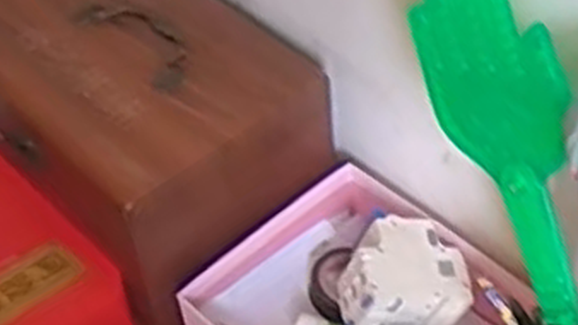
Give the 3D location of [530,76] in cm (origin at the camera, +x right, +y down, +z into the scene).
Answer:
(11.8, -4.2, 48.6)

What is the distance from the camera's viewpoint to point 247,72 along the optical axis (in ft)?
2.313

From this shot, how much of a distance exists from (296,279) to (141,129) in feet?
0.578

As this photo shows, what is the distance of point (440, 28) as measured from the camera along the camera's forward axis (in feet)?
1.646

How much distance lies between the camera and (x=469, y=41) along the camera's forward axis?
19.55 inches

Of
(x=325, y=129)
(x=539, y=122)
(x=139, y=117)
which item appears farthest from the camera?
(x=325, y=129)

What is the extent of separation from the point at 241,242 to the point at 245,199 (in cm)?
3.6

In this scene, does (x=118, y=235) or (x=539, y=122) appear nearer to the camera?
(x=539, y=122)

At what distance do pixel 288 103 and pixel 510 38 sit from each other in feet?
0.800

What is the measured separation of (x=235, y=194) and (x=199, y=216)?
0.031 metres

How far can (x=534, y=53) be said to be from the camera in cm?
47.5

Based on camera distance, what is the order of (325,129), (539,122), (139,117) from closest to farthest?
(539,122) < (139,117) < (325,129)

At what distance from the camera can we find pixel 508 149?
0.525 m

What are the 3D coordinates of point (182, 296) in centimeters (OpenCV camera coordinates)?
(-7.2, 9.1, 70.2)

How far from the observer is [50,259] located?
730 millimetres

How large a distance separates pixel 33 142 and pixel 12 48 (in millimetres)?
73

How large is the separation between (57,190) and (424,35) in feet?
1.156

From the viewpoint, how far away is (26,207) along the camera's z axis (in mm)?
768

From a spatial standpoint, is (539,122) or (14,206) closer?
(539,122)

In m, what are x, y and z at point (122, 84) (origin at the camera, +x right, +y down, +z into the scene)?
(-0.114, -0.054, 0.709)

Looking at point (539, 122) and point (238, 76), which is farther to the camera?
point (238, 76)

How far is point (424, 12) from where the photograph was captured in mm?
502

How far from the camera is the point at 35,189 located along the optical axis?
2.543 ft
